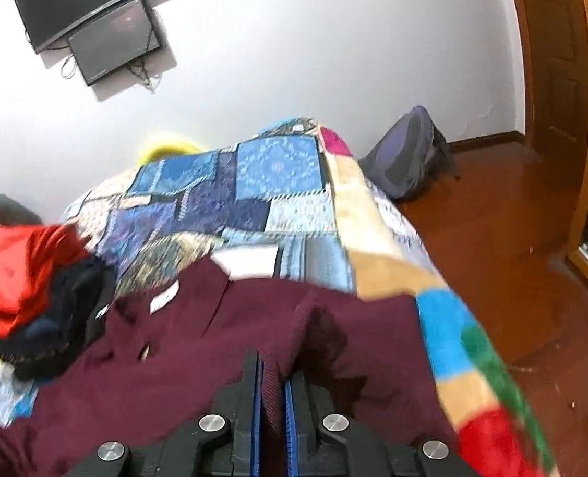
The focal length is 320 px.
Operator: Please give distance of the spot at 198,51 from the wall near 224,49.
Robot: They're about 11.3 centimeters apart.
Operator: Work out how far the spot at 30,334 is from the camera's viewpoint.
Robot: Around 34.1 centimeters.
Operator: For this image, is the wall near 224,49 less than 200 centimeters away from the camera? (Y/N)
Robot: Y
Operator: Could you estimate how far the spot at 469,232 is from the camera?
Robot: Roughly 117.1 centimeters.
